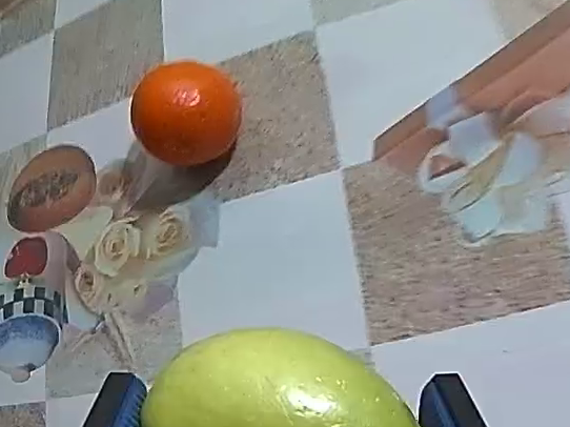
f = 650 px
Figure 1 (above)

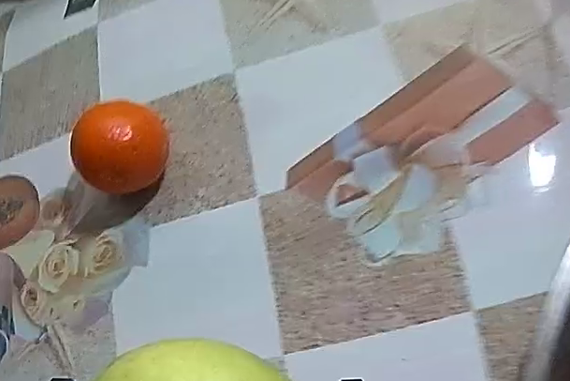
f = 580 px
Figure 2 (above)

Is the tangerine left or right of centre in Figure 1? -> left
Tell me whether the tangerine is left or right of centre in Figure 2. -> left
